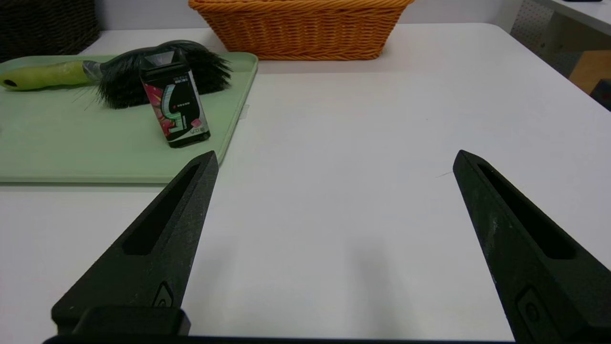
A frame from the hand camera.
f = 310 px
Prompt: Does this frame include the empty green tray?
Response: No

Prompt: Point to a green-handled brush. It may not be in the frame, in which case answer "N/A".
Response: (120, 71)

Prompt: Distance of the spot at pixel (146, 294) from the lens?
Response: Its depth is about 2.6 in.

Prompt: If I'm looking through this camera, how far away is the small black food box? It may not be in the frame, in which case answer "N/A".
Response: About 10.9 in.

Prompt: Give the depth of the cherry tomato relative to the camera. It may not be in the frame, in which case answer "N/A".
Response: N/A

